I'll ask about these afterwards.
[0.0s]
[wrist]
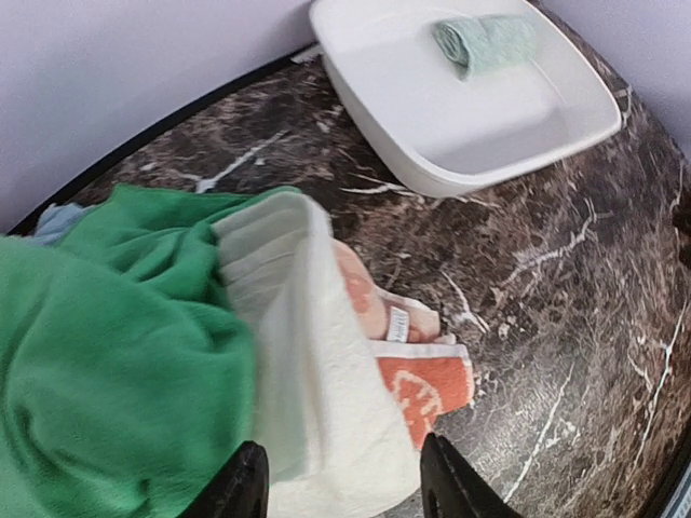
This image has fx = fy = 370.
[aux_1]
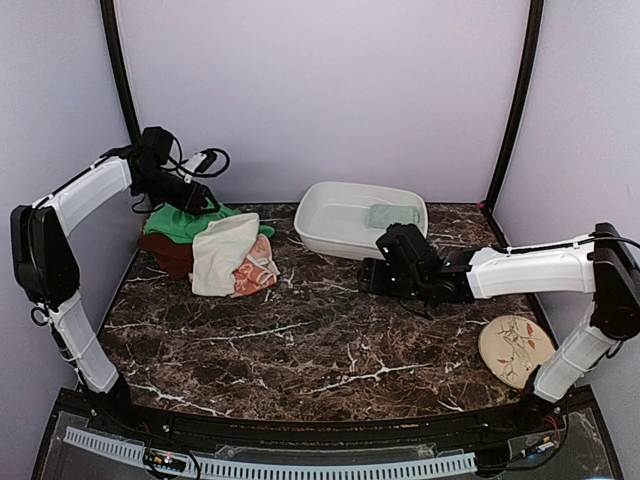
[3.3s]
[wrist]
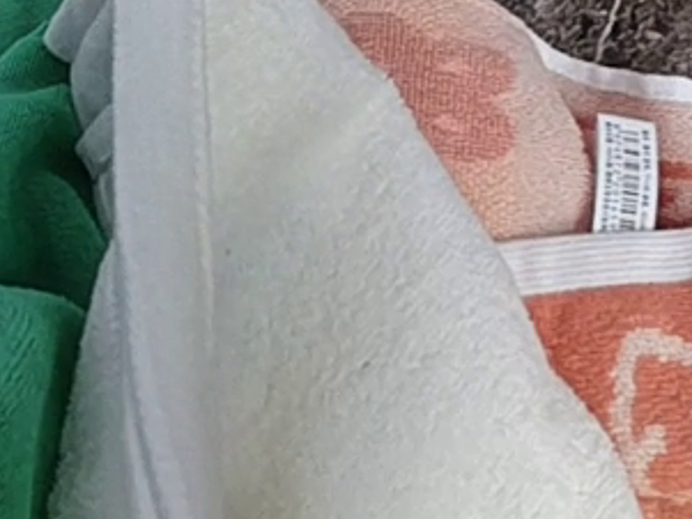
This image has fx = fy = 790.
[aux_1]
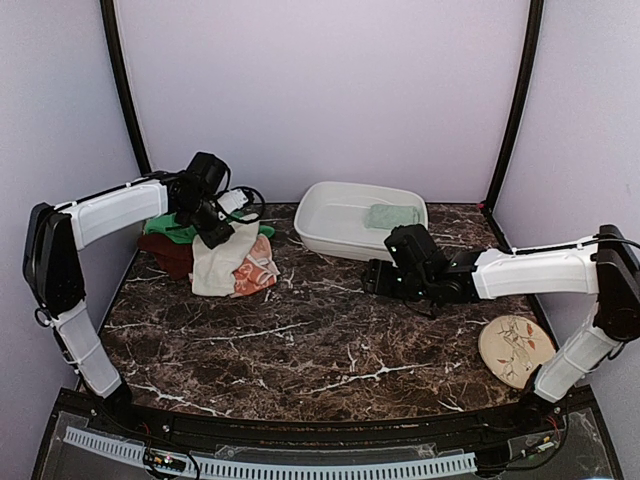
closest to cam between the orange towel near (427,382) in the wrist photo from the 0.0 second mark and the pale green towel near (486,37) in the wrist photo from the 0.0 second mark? Should be the orange towel.
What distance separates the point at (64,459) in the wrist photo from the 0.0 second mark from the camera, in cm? About 10.4 cm from the camera.
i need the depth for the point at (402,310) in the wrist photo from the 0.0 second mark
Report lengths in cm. I'd say 29.2 cm.
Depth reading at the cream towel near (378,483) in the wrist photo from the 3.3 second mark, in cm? The camera is 14.7 cm from the cream towel near (378,483) in the wrist photo from the 3.3 second mark.
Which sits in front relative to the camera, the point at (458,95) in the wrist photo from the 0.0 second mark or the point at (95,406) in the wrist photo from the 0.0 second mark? The point at (95,406) in the wrist photo from the 0.0 second mark, it seems.
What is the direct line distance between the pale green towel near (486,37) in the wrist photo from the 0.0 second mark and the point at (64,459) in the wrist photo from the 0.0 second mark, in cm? They're about 55.1 cm apart.
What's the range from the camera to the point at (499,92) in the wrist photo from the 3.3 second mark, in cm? 18.6 cm from the camera.
